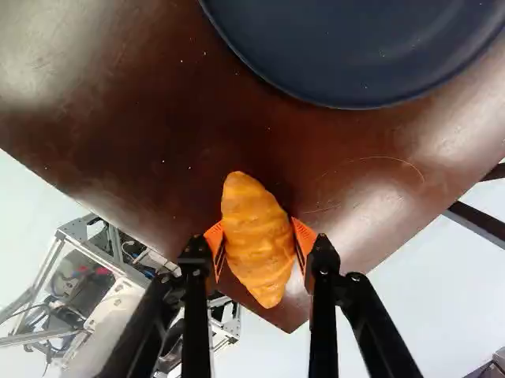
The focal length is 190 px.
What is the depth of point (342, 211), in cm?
19.0
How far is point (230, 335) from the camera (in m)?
0.545
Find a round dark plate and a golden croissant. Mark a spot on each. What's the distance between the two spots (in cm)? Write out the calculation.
Round dark plate: pixel (349, 54), depth ≈ 14.2 cm
Golden croissant: pixel (256, 226), depth ≈ 15.2 cm
Gap in the image plane ≈ 15.1 cm
Depth gap = 15.2 − 14.2 = 1.0 cm
Total distance = √(gap in the image plane² + depth gap²) = √(15.1² + 1.0²) = 15.1 cm
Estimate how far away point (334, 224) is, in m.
0.195
